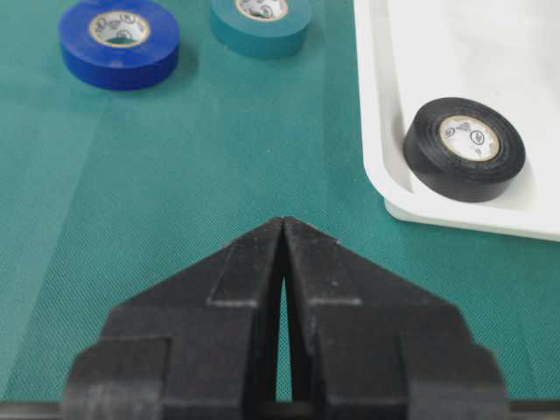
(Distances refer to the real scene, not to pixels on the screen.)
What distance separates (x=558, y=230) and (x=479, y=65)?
0.18 m

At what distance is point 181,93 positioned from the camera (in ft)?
1.17

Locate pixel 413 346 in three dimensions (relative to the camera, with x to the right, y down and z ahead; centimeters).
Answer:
(1.9, 1.8, 8.0)

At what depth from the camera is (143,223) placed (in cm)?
29.6

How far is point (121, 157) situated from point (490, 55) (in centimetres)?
29.3

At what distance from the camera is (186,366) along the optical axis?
3.07 inches

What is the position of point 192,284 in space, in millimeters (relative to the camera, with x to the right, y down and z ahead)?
(-16, 12, 105)

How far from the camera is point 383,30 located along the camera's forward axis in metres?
0.43

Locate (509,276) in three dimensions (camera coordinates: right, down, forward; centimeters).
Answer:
(13.0, 3.2, 31.6)

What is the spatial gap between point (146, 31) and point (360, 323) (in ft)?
1.05

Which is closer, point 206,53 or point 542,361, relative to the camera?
point 542,361

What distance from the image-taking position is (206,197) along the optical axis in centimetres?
31.3

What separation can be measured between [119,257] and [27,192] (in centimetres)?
6.3

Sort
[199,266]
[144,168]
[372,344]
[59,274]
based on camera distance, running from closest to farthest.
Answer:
[372,344] < [199,266] < [59,274] < [144,168]

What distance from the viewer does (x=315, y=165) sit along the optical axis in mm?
340

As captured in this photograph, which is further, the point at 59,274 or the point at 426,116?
the point at 426,116

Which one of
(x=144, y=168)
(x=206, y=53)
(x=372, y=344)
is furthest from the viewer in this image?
(x=206, y=53)

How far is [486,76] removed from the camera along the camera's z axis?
421mm

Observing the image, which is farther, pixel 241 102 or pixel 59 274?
pixel 241 102

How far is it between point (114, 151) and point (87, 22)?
0.10m

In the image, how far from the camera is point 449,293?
0.990 feet

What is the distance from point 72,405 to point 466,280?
0.27m

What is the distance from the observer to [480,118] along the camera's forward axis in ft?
1.21
